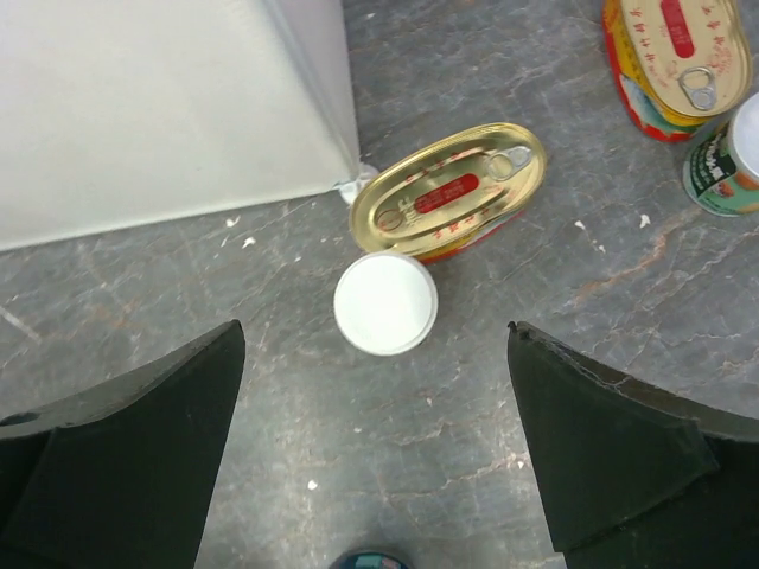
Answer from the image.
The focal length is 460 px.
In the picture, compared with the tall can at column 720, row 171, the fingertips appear lower.
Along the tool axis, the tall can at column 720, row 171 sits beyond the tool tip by 170 mm.
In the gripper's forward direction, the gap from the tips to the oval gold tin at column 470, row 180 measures 187 mm.
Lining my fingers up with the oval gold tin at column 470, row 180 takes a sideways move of 68 mm to the right.
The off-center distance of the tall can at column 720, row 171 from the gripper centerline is 230 mm to the right.
